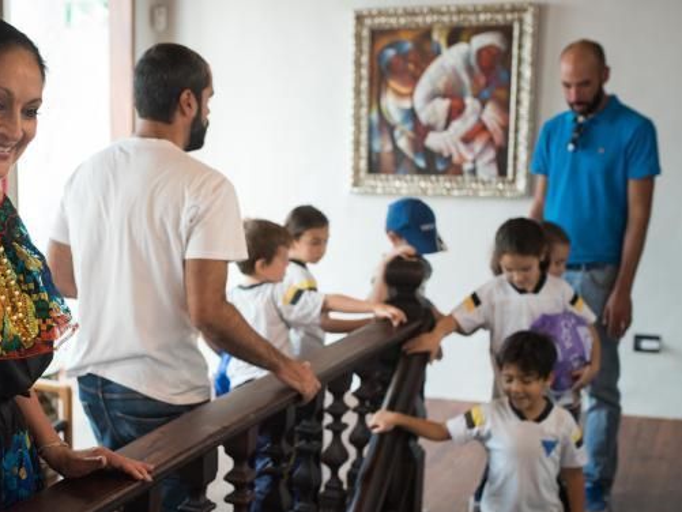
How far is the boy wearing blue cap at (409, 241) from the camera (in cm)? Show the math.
Edge pixels: (404, 197), (384, 298)
Physical span ≈ 38.0 cm
Apparent span = √((404 - 384)² + (298 - 197)²) = 103 px
Focal length ≈ 1090 px
Distance from the camera = focal length · physical span / apparent span = 1090 · 38.0 / 103 = 402.1 cm
